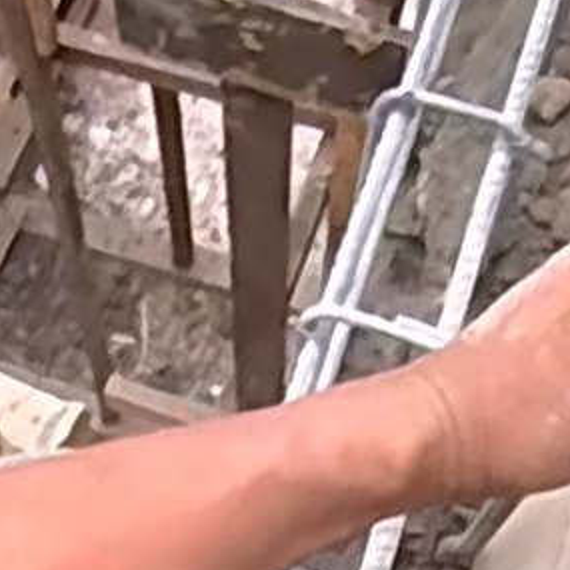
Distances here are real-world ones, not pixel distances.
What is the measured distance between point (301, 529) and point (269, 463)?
0.075 ft

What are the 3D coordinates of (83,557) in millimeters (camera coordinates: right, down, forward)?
(-54, 72, 359)

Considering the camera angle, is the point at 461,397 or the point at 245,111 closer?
the point at 461,397

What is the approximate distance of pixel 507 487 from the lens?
0.429 m

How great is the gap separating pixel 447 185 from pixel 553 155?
0.268 ft

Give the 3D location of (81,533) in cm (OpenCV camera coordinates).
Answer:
(-5.5, 6.6, 36.1)

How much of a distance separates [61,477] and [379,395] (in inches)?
4.25

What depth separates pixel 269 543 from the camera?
39.6 centimetres

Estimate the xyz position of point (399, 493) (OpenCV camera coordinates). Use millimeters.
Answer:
(35, 64, 419)

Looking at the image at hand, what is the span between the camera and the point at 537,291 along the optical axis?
17.16 inches

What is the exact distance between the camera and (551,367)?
1.365 feet

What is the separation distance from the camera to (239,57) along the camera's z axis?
1323mm

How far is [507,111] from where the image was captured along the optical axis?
0.745 metres

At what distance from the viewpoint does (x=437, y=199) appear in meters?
0.902

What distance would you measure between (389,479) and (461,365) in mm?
47

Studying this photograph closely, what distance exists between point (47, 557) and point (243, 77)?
103.8 cm

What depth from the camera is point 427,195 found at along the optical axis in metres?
0.909

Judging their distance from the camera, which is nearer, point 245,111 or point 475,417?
point 475,417

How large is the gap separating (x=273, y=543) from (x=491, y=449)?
76mm

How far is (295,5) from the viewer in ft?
4.087

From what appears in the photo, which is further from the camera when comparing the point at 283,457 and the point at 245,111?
the point at 245,111
